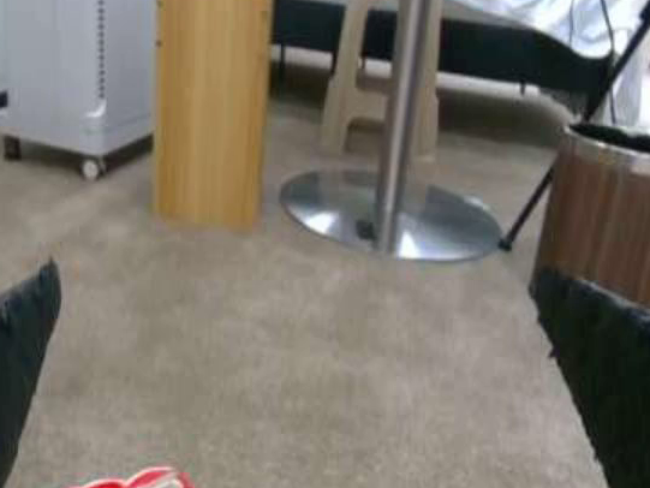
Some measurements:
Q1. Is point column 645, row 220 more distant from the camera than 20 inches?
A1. Yes

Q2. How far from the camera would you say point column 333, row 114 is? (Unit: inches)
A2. 76.3 inches

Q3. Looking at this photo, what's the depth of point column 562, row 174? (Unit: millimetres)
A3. 1136 millimetres

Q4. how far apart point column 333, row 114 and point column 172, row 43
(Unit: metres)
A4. 0.850 metres

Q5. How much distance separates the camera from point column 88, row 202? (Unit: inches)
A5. 49.8 inches

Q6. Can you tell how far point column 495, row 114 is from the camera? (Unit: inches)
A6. 111.1 inches

